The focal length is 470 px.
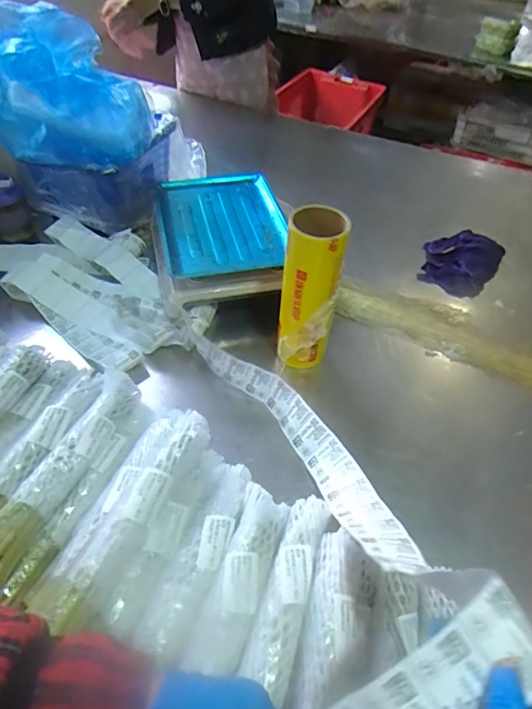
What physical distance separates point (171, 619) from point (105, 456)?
0.790 feet

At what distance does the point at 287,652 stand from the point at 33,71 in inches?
31.01

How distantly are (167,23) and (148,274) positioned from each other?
2.013 feet

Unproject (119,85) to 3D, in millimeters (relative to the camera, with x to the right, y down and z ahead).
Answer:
(-248, -457, 792)

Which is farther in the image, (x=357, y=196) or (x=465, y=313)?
(x=357, y=196)

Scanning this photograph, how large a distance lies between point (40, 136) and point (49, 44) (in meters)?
0.15

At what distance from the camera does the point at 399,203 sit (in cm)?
113.4

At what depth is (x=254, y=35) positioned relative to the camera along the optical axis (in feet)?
3.98

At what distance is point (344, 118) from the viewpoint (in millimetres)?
2044

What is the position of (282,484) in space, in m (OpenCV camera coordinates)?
(0.025, 0.189, 0.682)

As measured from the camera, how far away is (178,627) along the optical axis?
1.546ft

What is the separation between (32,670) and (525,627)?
1.028 ft

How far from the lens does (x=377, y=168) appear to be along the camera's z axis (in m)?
1.23

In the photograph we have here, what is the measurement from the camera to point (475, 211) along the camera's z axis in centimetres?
113.9

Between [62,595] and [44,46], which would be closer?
[62,595]

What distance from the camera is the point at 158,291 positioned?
2.998ft

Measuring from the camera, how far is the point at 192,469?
57.7 centimetres

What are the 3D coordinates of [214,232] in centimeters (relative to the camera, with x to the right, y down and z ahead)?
(-9.9, -23.5, 89.7)

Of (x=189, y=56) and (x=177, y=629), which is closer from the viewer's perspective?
(x=177, y=629)

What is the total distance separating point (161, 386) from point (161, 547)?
333 mm

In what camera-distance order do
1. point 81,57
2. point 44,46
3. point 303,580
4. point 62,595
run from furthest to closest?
1. point 81,57
2. point 44,46
3. point 303,580
4. point 62,595

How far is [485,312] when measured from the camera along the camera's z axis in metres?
0.93

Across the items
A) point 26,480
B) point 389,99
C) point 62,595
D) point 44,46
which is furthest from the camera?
point 389,99
